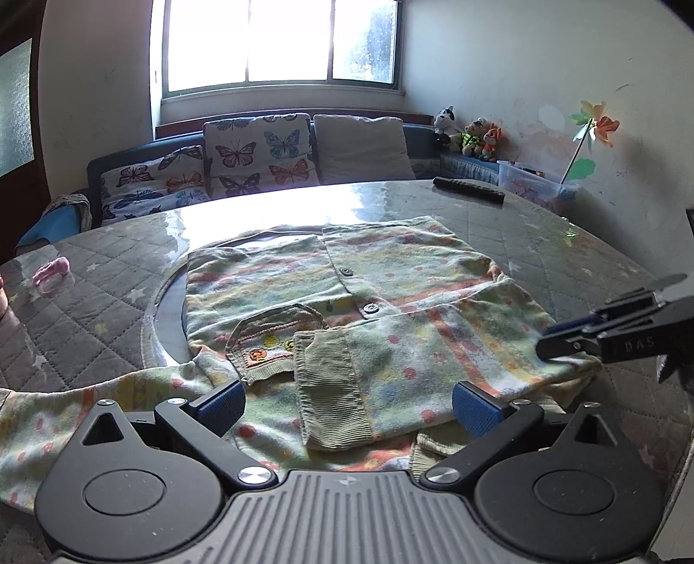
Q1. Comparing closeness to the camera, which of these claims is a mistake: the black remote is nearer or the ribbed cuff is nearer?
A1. The black remote is nearer.

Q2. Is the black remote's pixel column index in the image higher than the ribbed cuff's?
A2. Yes.

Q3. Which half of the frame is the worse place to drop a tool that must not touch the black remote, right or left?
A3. Right.

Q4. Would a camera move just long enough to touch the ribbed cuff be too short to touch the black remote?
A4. Yes.

